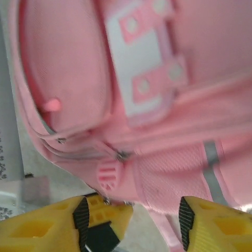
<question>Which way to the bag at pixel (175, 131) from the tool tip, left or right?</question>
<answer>Right</answer>
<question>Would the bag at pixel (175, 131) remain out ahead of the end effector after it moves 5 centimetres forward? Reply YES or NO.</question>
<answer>YES</answer>
